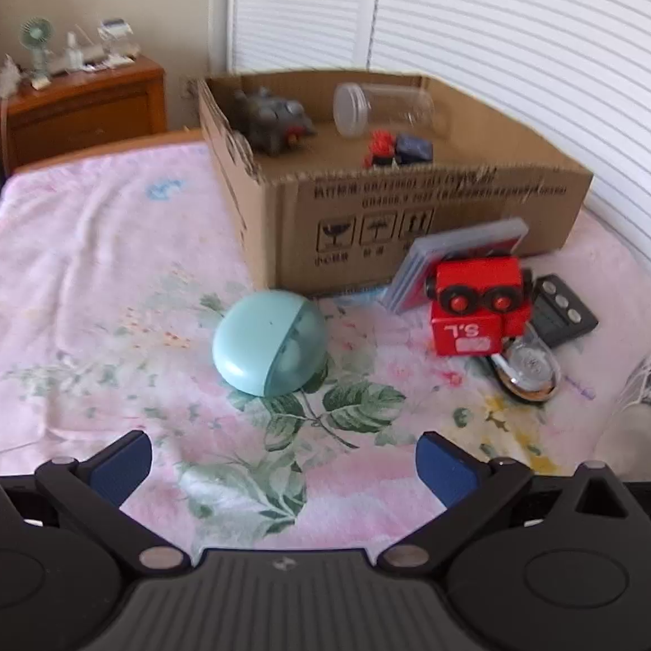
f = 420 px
**From the camera's viewpoint, should the wooden nightstand at x=82, y=107 be moved right or left to close the sideways gap to the tape dispenser at x=527, y=367?**
Right

**If the image were flipped so that left becomes right, which side of the grey toy at x=272, y=115 would the black timer at x=563, y=311 be on, left or right?**
Left

**Would the centre of the photo get closer to the black timer at x=563, y=311 if the black timer at x=563, y=311 were nudged slightly rightward?**
No

**Suppose the picture is reflected across a vertical line. Would the grey toy at x=272, y=115 then sit to the right or left of the red toy train at x=476, y=305?**
Right

